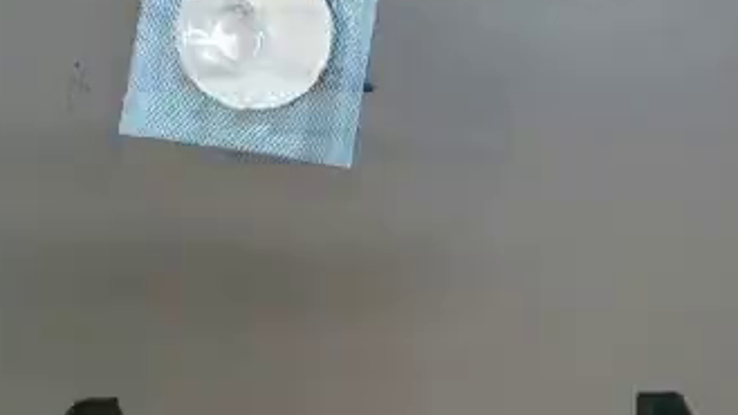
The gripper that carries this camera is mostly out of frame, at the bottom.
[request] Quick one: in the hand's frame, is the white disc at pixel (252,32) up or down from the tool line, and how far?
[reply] 52 millimetres up
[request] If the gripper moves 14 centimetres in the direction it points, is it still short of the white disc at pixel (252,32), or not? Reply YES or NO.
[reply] YES
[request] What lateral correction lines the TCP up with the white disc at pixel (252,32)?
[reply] 90 millimetres left
